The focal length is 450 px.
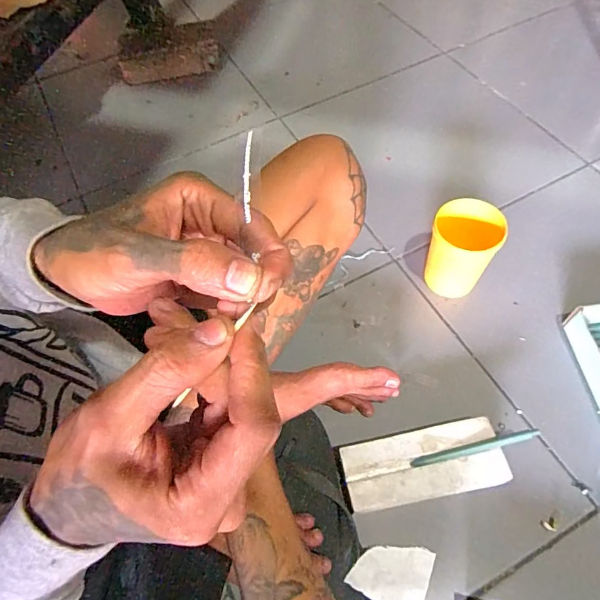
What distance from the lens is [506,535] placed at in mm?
497

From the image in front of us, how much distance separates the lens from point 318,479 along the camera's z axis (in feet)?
1.655

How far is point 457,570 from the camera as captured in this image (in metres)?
0.484

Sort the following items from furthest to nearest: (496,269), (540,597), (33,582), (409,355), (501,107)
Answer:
(501,107) > (496,269) > (409,355) > (540,597) > (33,582)

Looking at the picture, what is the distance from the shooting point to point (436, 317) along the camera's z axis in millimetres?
643

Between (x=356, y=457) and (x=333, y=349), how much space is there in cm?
15.9

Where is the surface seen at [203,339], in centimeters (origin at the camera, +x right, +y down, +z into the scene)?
(-4.0, 1.7, 18.6)

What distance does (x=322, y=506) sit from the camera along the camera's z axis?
1.623ft

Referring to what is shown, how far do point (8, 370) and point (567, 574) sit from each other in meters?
0.567

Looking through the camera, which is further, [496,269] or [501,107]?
[501,107]

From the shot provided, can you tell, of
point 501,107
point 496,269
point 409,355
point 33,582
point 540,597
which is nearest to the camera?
point 33,582

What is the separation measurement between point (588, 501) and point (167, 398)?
1.742 ft

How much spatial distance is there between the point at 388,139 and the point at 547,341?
1.495 ft

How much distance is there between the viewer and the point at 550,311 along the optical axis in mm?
629

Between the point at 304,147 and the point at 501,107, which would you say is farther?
the point at 501,107

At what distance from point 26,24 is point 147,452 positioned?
68.2 centimetres

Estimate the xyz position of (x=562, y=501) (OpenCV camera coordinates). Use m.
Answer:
(0.297, 0.229, 0.508)

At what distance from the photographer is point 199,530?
17.3cm

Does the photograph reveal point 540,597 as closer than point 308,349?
Yes

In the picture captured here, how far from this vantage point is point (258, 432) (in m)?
0.173

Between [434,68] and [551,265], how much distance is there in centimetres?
49.8

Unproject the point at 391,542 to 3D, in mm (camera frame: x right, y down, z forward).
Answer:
(102, 270, 498)

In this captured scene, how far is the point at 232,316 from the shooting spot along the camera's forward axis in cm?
19.6
